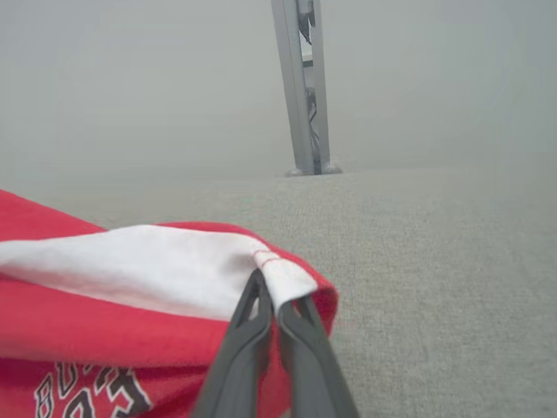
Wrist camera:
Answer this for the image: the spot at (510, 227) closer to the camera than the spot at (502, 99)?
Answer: yes
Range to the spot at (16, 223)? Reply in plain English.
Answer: It's 16.0 cm away.
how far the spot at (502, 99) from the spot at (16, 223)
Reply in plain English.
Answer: They're about 64.8 cm apart.
